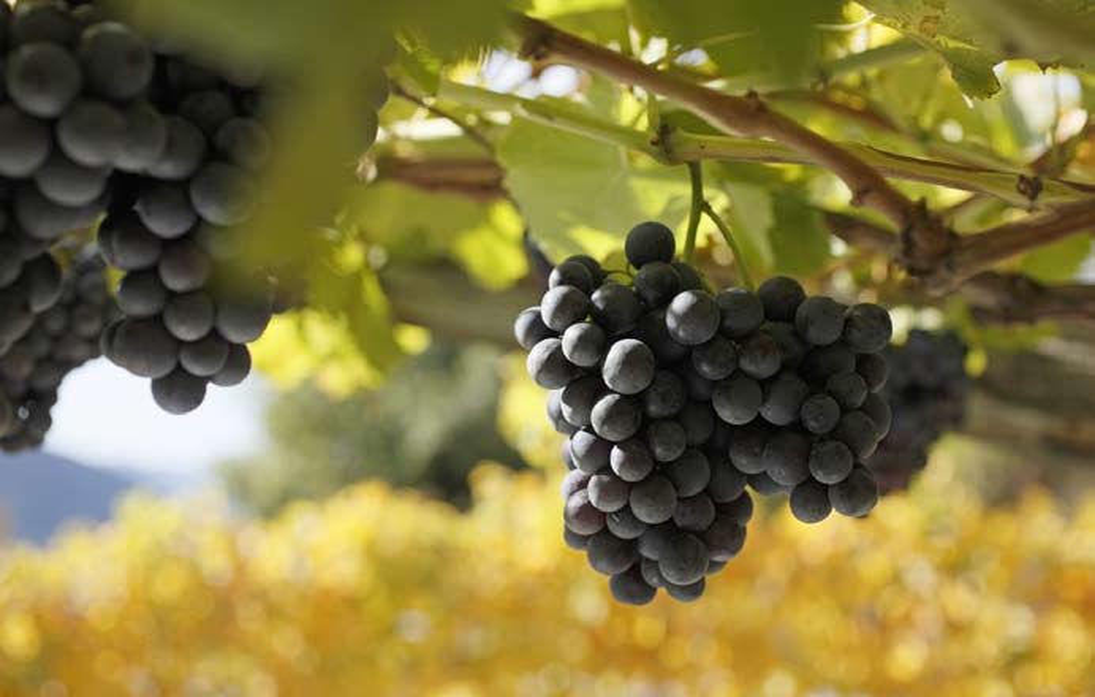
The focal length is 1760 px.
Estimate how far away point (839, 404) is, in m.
0.485
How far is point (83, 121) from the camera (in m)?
0.393
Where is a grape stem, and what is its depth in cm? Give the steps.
Position in the image: (695, 209)
Edges: (690, 263), (698, 163)
Apparent size = √((698 − 690)² + (263 − 163)²) = 100 px
True size ≈ 3.1 cm
Depth = focal length × true size / apparent size = 1760 × 3.1 / 100 = 54.6 cm
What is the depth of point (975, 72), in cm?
51.1
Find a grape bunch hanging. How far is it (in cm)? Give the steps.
Position in the image: (698, 409)
Edges: (549, 406), (888, 415)
Apparent size = √((888 − 549)² + (415 − 406)²) = 339 px
True size ≈ 9.4 cm
Depth = focal length × true size / apparent size = 1760 × 9.4 / 339 = 48.8 cm
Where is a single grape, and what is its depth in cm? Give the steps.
Position in the image: (114, 60)
Edges: (87, 27), (140, 94)
Apparent size = √((140 − 87)² + (94 − 27)²) = 85 px
True size ≈ 1.9 cm
Depth = focal length × true size / apparent size = 1760 × 1.9 / 85 = 39.3 cm
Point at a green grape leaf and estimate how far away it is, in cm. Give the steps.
Position in the image: (583, 189)
Edges: (499, 160), (684, 216)
Apparent size = √((684 − 499)² + (216 − 160)²) = 193 px
True size ≈ 7.0 cm
Depth = focal length × true size / apparent size = 1760 × 7.0 / 193 = 63.8 cm
